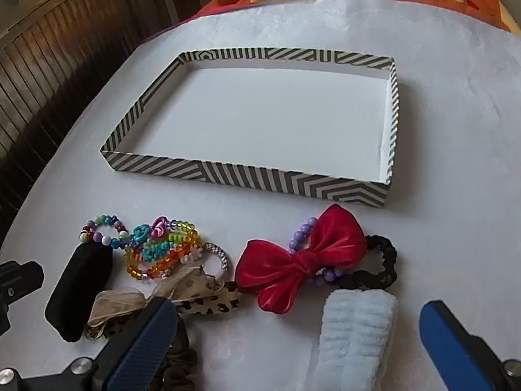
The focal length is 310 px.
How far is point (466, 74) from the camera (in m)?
0.38
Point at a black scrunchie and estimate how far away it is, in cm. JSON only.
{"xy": [360, 278], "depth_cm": 21.8}
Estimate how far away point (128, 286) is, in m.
0.26
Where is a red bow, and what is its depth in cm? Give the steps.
Pixel: (267, 269)
Opposite edges: (245, 291), (354, 218)
Size in pixels = √((354 − 245)² + (291 − 218)²) = 131 px
Real size ≈ 10.3 cm
Depth = focal length × real size / size in pixels = 310 × 10.3 / 131 = 24.4 cm
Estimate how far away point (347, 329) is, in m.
0.19
